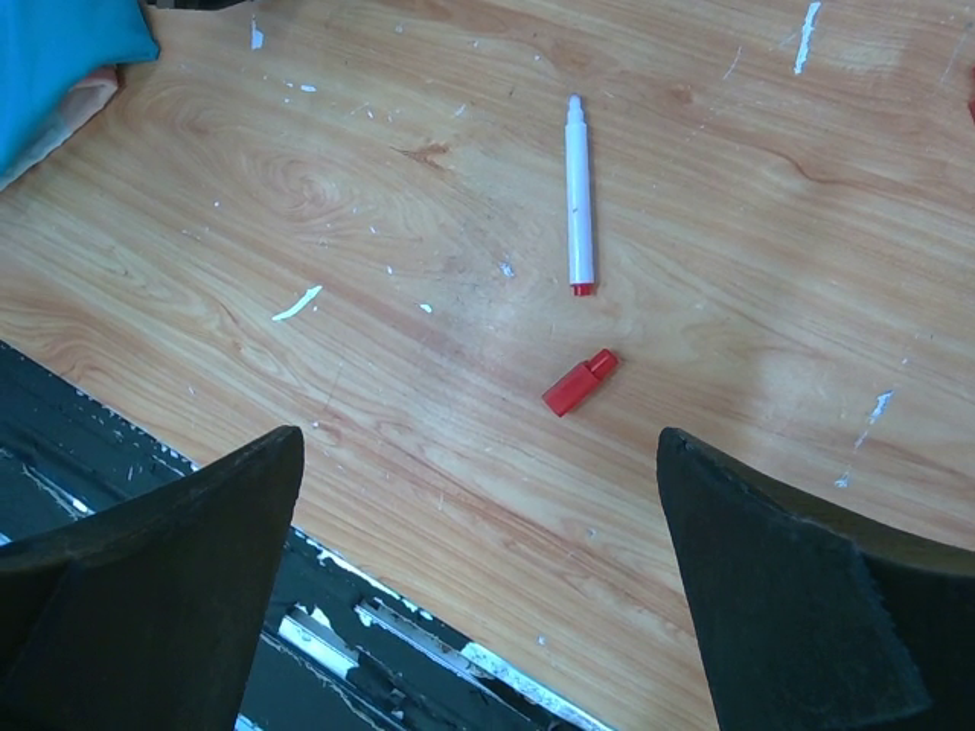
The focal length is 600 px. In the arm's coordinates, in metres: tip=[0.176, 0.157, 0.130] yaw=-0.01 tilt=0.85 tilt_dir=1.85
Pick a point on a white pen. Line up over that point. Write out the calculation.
White pen: pixel (576, 140)
Spot straight below the gripper: (547, 394)
Error right in the picture ≈ 0.011 m
Error up in the picture ≈ 0.106 m
Picture right, in the arm's axes = (cos(yaw), sin(yaw)) = (cos(-0.01), sin(-0.01)) = (1.000, -0.010)
Picture up, in the arm's axes = (-sin(yaw), cos(yaw)) = (0.010, 1.000)
Move = error right × picture right + error up × picture up = 0.011 × (1.000, -0.010) + 0.106 × (0.010, 1.000) = (0.012, 0.106) m
Target = tip + move = (0.176, 0.157) + (0.012, 0.106) = (0.188, 0.263) m
Length of the move = √(0.012² + 0.106²) = 0.107 m
Lined up already (within 0.02 m)? 0.107 ≥ 0.02, so no
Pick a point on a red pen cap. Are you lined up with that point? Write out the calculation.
Red pen cap: pixel (581, 381)
Spot straight below the gripper: (547, 394)
Error right in the picture ≈ 0.015 m
Error up in the picture ≈ 0.006 m
Picture right, in the arm's axes = (cos(yaw), sin(yaw)) = (cos(-0.01), sin(-0.01)) = (1.000, -0.010)
Picture up, in the arm's axes = (-sin(yaw), cos(yaw)) = (0.010, 1.000)
Move = error right × picture right + error up × picture up = 0.015 × (1.000, -0.010) + 0.006 × (0.010, 1.000) = (0.015, 0.006) m
Target = tip + move = (0.176, 0.157) + (0.015, 0.006) = (0.191, 0.163) m
Length of the move = √(0.015² + 0.006²) = 0.016 m
Lined up (within 0.02 m)? 0.016 < 0.02, so yes
